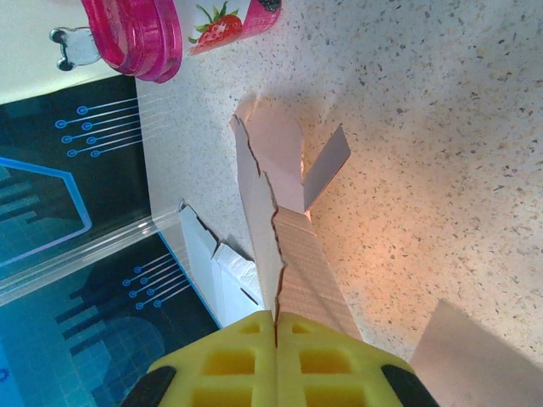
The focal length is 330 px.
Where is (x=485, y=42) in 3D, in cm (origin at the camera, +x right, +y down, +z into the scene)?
(9.7, -7.5, 15.0)

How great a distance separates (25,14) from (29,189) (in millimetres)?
527

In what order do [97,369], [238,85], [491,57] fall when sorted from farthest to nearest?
[97,369] > [238,85] > [491,57]

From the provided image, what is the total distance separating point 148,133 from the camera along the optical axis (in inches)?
24.13

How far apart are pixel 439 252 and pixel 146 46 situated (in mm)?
219

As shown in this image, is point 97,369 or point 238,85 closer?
point 238,85

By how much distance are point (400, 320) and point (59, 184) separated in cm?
67.7

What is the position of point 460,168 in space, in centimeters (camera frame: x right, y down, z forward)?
(10.4, -2.1, 18.3)

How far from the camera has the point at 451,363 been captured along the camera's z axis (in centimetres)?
24.8

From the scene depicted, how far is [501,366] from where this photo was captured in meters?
0.21

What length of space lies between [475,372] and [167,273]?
797 mm

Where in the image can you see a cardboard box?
(288,246)

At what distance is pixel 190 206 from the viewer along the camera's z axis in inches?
23.29

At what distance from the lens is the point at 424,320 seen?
0.25m

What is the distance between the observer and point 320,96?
0.796 ft

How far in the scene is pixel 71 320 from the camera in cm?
78.3

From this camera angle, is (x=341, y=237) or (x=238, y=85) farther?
(x=238, y=85)

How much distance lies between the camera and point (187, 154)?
0.50m
